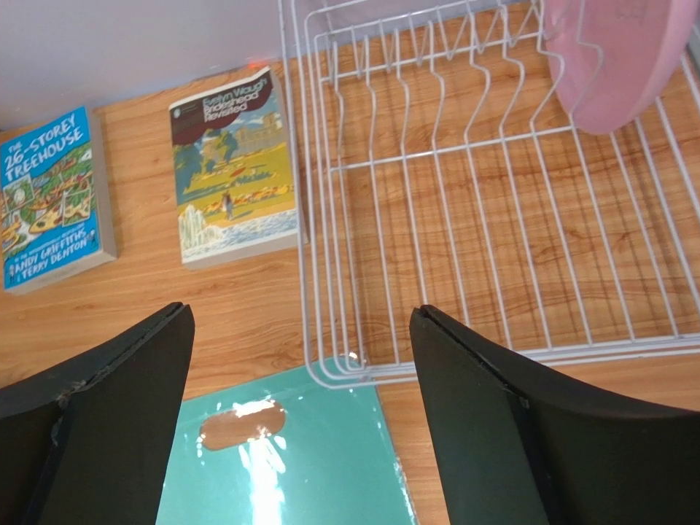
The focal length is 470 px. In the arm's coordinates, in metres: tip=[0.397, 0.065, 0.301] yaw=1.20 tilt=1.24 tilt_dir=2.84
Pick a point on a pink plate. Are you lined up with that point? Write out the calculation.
Pink plate: at (616, 55)
Spot straight below the gripper: (374, 389)
Error right in the picture ≈ 0.205 m
Error up in the picture ≈ 0.231 m
Picture right, in the arm's axes = (cos(yaw), sin(yaw)) = (cos(1.20), sin(1.20)) = (0.362, 0.932)
Picture up, in the arm's axes = (-sin(yaw), cos(yaw)) = (-0.932, 0.362)
Move = error right * picture right + error up * picture up = 0.205 * (0.362, 0.932) + 0.231 * (-0.932, 0.362) = (-0.141, 0.275) m
Goal = tip + move = (0.397, 0.065) + (-0.141, 0.275) = (0.256, 0.340) m
Length of the move = sqrt((-0.141)^2 + 0.275^2) = 0.309 m
Lined up (within 0.02 m)? 0.309 >= 0.02, so no
